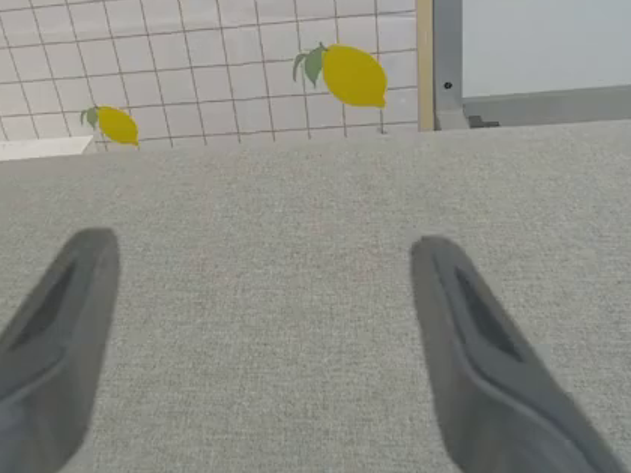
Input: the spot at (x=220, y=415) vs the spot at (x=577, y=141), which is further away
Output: spot at (x=577, y=141)
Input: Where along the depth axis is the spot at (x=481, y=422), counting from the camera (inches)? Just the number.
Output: 3.4
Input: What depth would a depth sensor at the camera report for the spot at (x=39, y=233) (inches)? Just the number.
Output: 15.7
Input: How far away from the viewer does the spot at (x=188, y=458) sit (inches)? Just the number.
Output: 10.5
